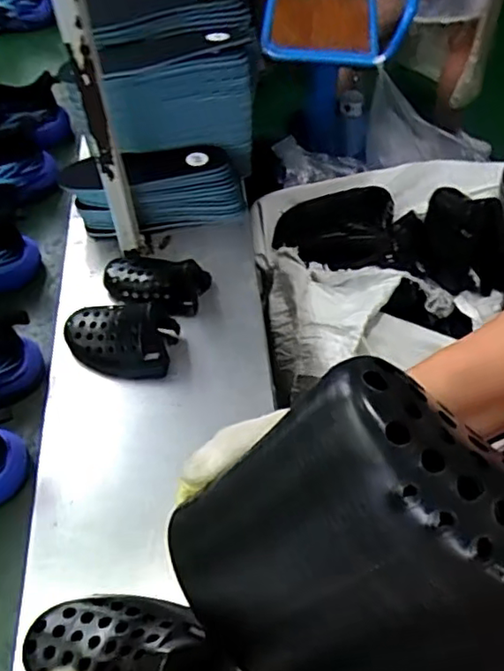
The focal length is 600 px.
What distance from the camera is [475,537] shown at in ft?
0.636

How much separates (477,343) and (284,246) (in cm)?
54.8

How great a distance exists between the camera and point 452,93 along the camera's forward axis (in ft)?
5.952

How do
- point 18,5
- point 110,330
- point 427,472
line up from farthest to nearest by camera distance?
point 18,5 > point 110,330 > point 427,472

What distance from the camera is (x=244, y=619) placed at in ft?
1.019

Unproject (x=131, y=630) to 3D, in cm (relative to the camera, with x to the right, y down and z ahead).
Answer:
(-8.3, 20.2, 41.4)

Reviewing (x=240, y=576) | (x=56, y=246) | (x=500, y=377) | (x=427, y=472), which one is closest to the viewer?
(x=427, y=472)

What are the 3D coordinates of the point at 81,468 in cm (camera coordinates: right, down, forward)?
(-16.5, 12.9, 58.5)

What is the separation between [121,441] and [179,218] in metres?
0.312

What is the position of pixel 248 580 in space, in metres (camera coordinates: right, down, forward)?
(-0.002, 0.120, 0.297)

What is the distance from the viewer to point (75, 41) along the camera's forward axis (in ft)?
1.701

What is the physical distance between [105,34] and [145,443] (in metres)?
0.454

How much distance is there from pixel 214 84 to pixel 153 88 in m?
0.076

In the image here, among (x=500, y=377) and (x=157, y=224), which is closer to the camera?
(x=500, y=377)

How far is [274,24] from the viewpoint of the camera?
56.34 inches

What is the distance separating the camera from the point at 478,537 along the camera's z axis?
0.636ft

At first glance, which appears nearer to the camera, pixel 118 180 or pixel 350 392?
pixel 350 392

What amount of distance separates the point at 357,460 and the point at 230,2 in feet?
2.386

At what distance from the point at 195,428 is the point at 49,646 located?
252mm

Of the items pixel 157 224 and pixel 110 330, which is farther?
pixel 157 224

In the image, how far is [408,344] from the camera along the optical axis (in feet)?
2.697

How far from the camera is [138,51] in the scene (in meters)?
0.689

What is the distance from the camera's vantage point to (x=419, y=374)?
0.350 meters
